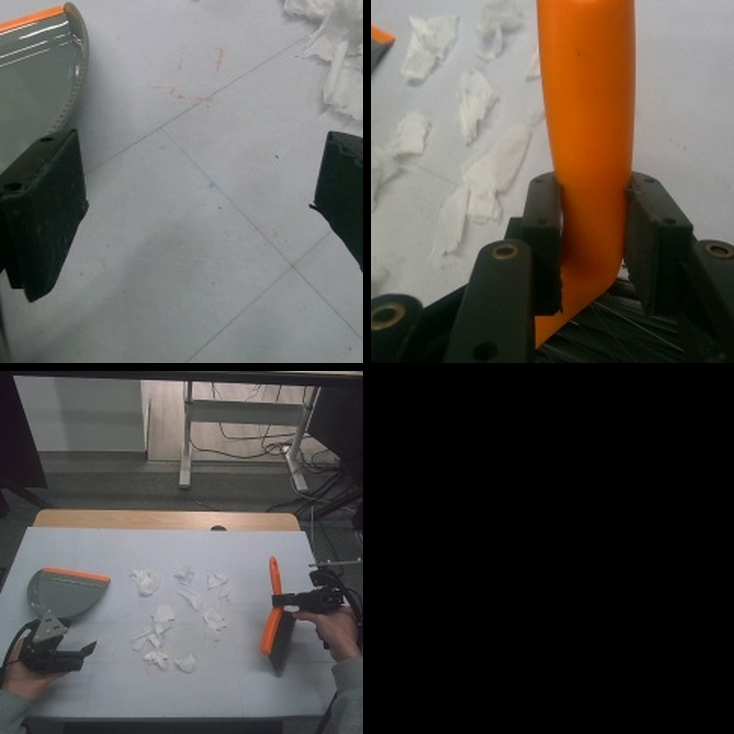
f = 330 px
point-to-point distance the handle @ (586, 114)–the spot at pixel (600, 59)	1.3 centimetres
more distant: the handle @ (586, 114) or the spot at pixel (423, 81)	The spot at pixel (423, 81)
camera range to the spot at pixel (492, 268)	6.6 centimetres
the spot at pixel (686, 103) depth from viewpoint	17.9 centimetres
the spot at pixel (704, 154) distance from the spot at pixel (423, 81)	28.3 centimetres
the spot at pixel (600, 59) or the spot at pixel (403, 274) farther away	The spot at pixel (403, 274)
